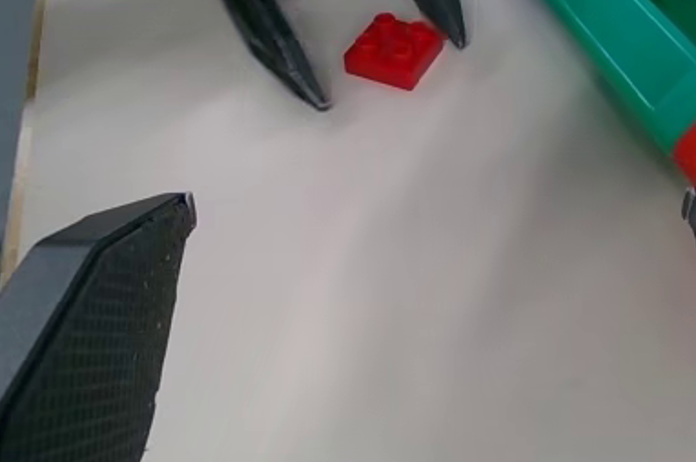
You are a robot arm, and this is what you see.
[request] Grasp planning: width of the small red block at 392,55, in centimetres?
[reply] Somewhere near 3.2cm.
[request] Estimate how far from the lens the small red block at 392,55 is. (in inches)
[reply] It's roughly 11.3in from the lens.
